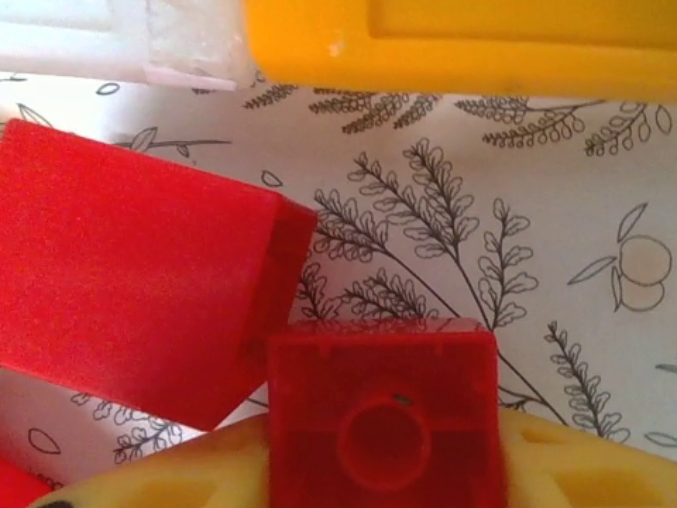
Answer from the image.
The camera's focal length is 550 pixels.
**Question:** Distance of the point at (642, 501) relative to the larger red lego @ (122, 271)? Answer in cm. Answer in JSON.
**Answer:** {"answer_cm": 7.1}

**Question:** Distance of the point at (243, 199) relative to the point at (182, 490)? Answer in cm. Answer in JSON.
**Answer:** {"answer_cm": 3.8}

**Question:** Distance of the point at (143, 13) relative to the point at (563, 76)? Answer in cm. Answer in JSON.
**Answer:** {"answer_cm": 5.2}

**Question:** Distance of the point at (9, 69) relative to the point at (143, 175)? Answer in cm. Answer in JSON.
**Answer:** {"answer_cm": 2.8}

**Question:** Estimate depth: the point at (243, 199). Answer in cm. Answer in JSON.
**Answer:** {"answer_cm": 7.1}

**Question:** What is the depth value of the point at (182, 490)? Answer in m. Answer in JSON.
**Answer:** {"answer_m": 0.074}

